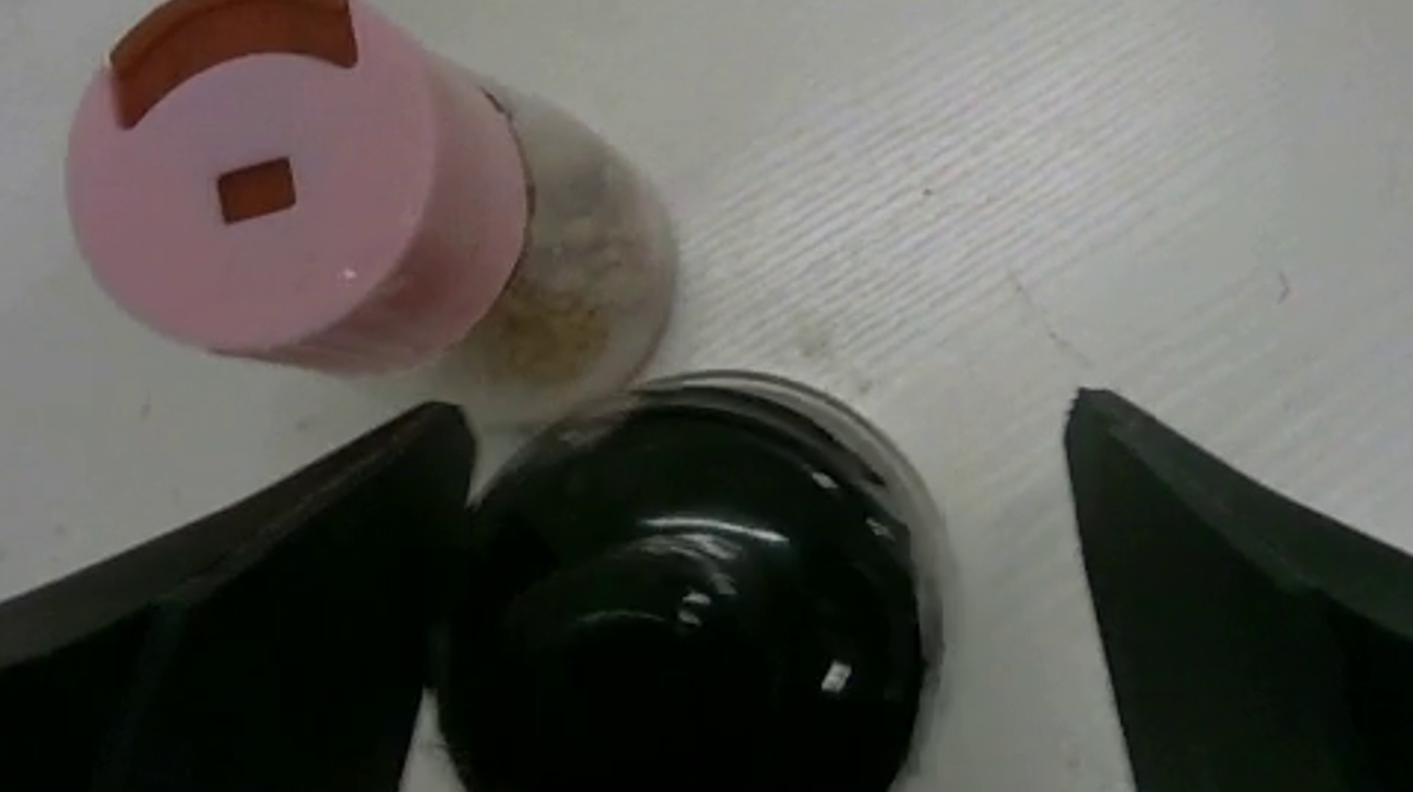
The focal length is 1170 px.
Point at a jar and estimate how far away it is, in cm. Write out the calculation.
Pixel: (300, 190)
Edge pixels: (333, 371), (415, 42)
Apparent size = √((415 − 333)² + (371 − 42)²) = 339 px
Physical size ≈ 4.2 cm
Depth = focal length × physical size / apparent size = 1170 × 4.2 / 339 = 14.5 cm
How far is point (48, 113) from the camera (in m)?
0.255
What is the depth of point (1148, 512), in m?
0.112
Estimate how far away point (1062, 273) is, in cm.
23.7
